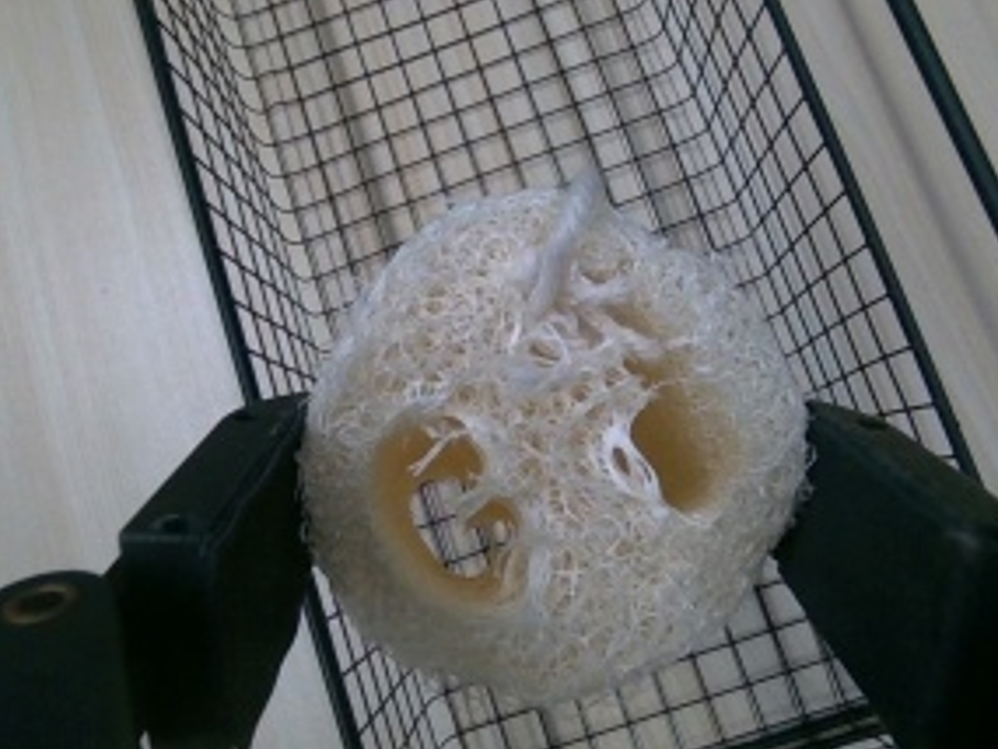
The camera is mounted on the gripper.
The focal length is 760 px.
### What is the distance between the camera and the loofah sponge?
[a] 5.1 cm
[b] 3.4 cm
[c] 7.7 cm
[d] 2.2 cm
[c]

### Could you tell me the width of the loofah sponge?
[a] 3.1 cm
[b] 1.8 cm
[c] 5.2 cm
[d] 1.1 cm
[c]

